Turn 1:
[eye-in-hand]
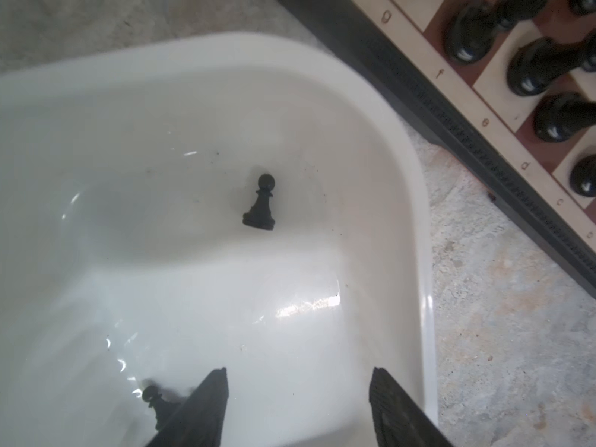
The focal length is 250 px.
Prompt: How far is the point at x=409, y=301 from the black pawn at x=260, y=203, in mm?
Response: Looks like 77 millimetres.

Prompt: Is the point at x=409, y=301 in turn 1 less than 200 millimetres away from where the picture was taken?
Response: Yes.

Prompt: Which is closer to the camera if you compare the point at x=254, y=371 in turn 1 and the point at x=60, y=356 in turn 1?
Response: Going with the point at x=60, y=356 in turn 1.

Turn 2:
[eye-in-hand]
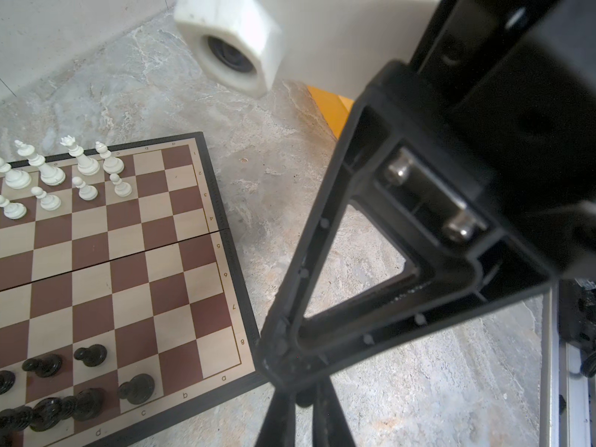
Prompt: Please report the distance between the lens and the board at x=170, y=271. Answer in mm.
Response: Estimated at 243 millimetres.

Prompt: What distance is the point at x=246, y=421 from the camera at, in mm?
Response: Looks like 205 millimetres.

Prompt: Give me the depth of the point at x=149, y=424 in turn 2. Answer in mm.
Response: 186 millimetres.

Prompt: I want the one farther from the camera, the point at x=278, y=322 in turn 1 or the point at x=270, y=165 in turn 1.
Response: I'd go with the point at x=278, y=322 in turn 1.

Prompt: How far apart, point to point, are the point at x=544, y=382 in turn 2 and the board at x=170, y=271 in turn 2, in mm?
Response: About 396 millimetres.

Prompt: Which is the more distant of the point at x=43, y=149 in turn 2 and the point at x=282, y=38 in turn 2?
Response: The farther one is the point at x=43, y=149 in turn 2.

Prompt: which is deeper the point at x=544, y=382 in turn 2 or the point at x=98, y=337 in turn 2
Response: The point at x=544, y=382 in turn 2 is farther.

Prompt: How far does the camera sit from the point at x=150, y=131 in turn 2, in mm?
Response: Approximately 346 millimetres.

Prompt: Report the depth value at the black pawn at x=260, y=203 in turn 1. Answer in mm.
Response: It's roughly 123 millimetres from the lens.

